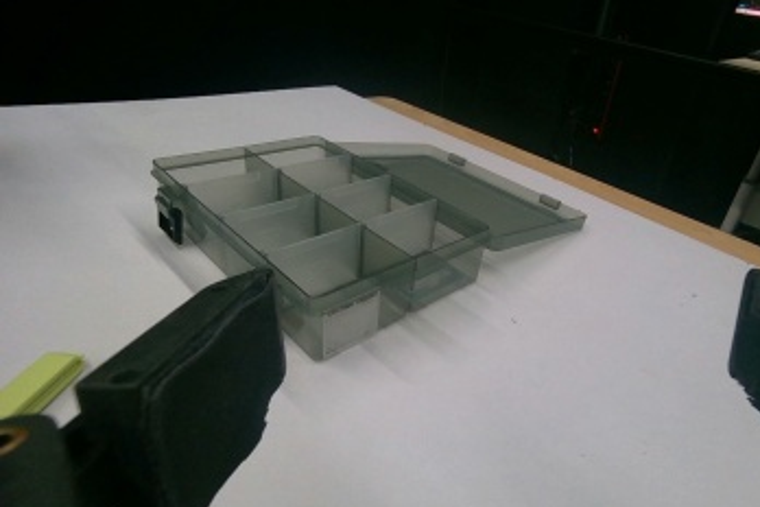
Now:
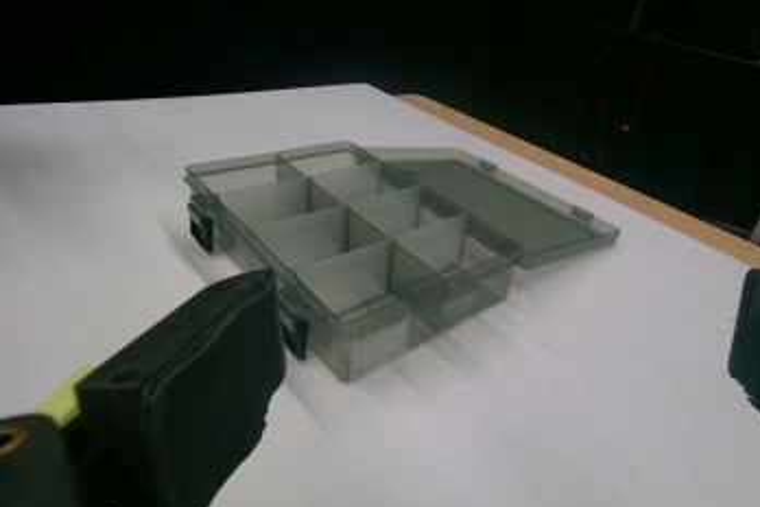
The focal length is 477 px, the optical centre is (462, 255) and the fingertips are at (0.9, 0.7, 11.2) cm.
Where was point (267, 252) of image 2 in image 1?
[237, 236]
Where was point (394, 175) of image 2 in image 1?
[364, 167]
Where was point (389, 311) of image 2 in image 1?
[359, 288]
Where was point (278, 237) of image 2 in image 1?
[248, 223]
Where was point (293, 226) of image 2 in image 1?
[263, 213]
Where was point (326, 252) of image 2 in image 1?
[297, 236]
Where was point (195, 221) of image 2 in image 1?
[163, 213]
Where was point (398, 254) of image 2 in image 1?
[368, 236]
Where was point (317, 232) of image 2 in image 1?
[287, 218]
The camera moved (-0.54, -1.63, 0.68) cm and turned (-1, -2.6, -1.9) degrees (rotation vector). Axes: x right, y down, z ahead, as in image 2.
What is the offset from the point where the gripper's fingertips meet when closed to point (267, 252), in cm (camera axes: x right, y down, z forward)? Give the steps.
Match in image 1: (237, 236)
Lens distortion: small
Corrected for the turn = (237, 236) rotated by (1, 2.6, 1.9) degrees = (264, 221)
Shift in y = 221 - 252 = -31 px
Pixels from centre = 221 - 255 = -34 px
Depth = (focal length * move down - pixels from centre * move ahead) / shift = (477 * (-1.63) - (-34) * 0.68) / (-31) = (-777.51 - (-23.12)) / (-31) = -754.39 / (-31) = 24.3 cm
Right of the camera = (x - centre x) * depth / focal length = (267 - 462) * 24.3 / 477 = -9.9 cm
Down from the camera = (y - centre y) * depth / focal length = (252 - 255) * 24.3 / 477 = -0.2 cm
From the fingertips = (right, down, depth) - fingertips = (-9.9, -0.2, 24.3) - (0.9, 0.7, 11.2) = (-10.8, -0.9, 13.1) cm
Would closing now pinch that exact spot? no
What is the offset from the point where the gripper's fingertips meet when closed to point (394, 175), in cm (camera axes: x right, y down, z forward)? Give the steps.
Match in image 1: (364, 167)
Lens distortion: small
Corrected for the turn = (364, 167) rotated by (1, 2.6, 1.9) degrees = (389, 156)
Shift in y = 156 - 175 = -19 px
Pixels from centre = 156 - 255 = -99 px
Depth = (focal length * move down - pixels from centre * move ahead) / shift = (477 * (-1.63) - (-99) * 0.68) / (-19) = (-777.51 - (-67.32)) / (-19) = -710.19 / (-19) = 37.4 cm
Right of the camera = (x - centre x) * depth / focal length = (394 - 462) * 37.4 / 477 = -5.3 cm
Down from the camera = (y - centre y) * depth / focal length = (175 - 255) * 37.4 / 477 = -6.3 cm
From the fingertips = (right, down, depth) - fingertips = (-5.3, -6.3, 37.4) - (0.9, 0.7, 11.2) = (-6.2, -7.0, 26.2) cm
Would closing now pinch that exact spot? no
